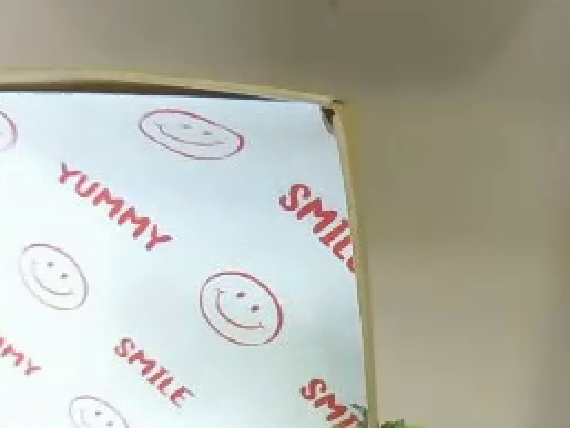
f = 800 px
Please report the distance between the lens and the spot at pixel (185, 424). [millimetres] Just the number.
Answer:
163
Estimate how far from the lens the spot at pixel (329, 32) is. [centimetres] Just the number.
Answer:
33.4
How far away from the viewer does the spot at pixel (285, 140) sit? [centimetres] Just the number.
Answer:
12.2
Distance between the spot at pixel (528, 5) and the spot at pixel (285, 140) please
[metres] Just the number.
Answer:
0.224
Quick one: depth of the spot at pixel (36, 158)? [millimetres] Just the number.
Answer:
136
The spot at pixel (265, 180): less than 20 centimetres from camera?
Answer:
Yes.
